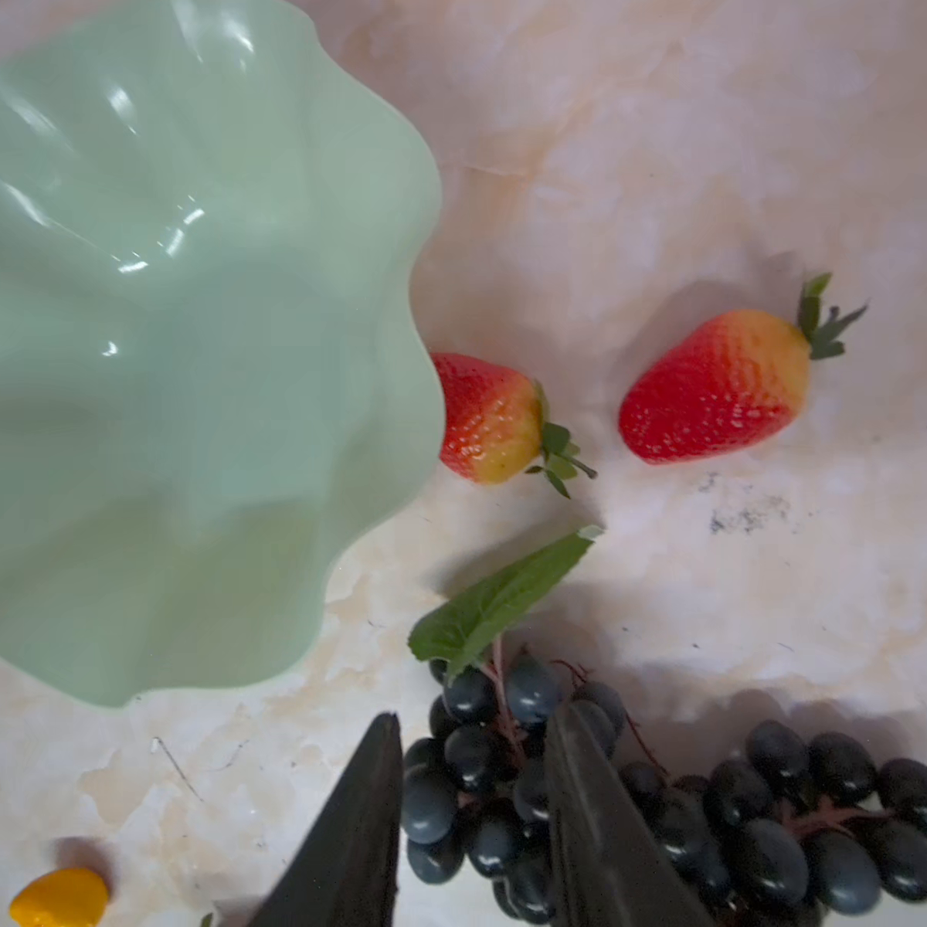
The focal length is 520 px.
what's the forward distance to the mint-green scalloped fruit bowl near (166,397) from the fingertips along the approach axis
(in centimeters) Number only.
16.6

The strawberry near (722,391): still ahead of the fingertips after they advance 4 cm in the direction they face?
Yes

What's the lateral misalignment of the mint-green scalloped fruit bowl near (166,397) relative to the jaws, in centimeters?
14.1 left

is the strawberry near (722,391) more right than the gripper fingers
Yes

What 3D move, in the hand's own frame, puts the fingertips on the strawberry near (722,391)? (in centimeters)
7.8 right, 2.9 up, 8.7 forward

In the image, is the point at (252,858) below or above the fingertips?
Below

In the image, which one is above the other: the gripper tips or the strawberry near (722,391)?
The strawberry near (722,391)

